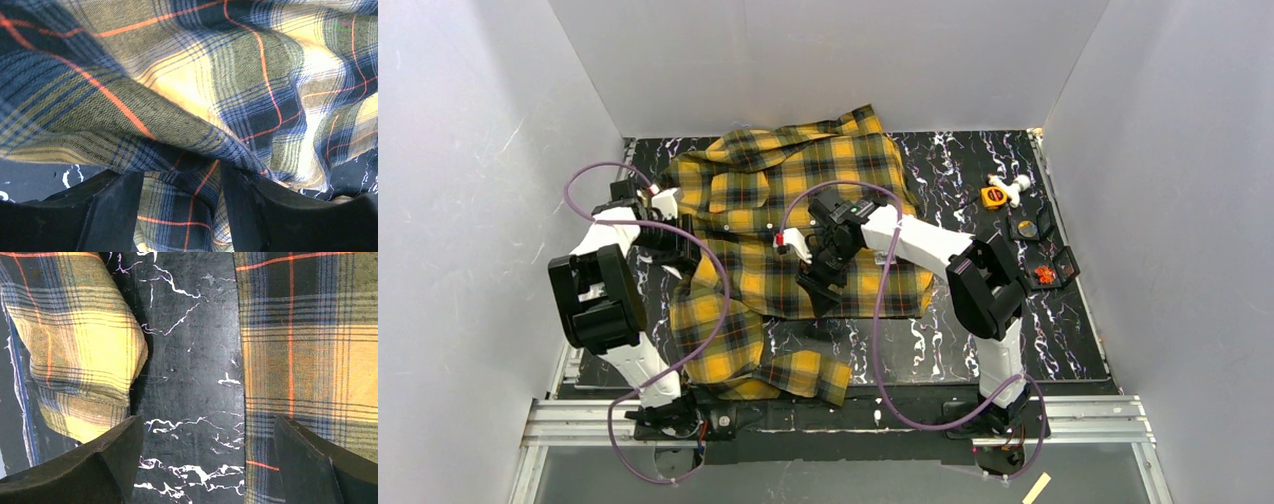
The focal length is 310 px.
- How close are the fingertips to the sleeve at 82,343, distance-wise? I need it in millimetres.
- 119 millimeters.
